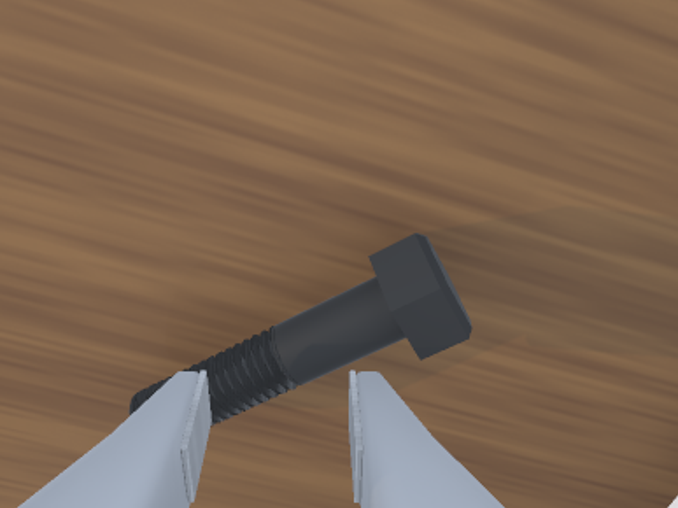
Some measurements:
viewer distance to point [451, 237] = 18 centimeters
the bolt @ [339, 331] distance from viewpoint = 16 centimeters
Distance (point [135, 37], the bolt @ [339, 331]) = 10 centimeters
